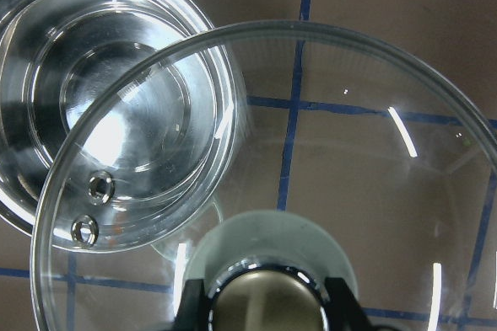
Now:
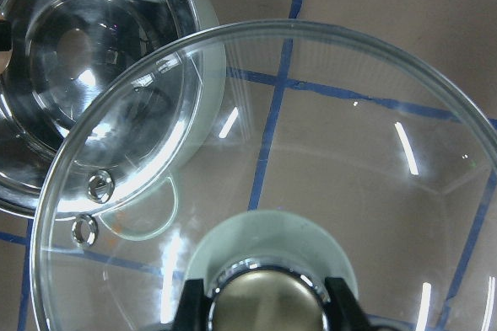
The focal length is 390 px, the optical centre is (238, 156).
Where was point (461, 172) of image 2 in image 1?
[466, 170]
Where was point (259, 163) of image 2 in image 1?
[281, 181]
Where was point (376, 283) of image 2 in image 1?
[401, 281]
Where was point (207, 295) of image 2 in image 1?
moved
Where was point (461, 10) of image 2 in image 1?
[448, 27]
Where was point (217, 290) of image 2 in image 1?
moved
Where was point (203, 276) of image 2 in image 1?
moved
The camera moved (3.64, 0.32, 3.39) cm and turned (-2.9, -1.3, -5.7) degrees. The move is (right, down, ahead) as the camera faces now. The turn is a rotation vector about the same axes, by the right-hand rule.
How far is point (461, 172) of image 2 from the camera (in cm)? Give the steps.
Match in image 1: (466, 170)
Lens distortion: small
Without the rotation = (466, 170) rotated by (2.9, 1.3, 5.7) degrees = (476, 174)
Parallax in x = 476 - 461 = 15 px
Pixels from centre = 476 - 238 = 238 px
Depth = (focal length · move right - pixels from centre · move ahead) / parallax = (390 · 3.64 - 238 · 3.39) / 15 = (1419.6 - 806.82) / 15 = 612.78 / 15 = 40.9 cm
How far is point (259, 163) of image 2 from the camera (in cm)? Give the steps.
Match in image 1: (281, 181)
Lens distortion: small
Without the rotation = (281, 181) rotated by (2.9, 1.3, 5.7) degrees = (288, 166)
Parallax in x = 288 - 259 = 29 px
Pixels from centre = 288 - 238 = 50 px
Depth = (focal length · move right - pixels from centre · move ahead) / parallax = (390 · 3.64 - 50 · 3.39) / 29 = (1419.6 - 169.5) / 29 = 1250.1 / 29 = 43.1 cm
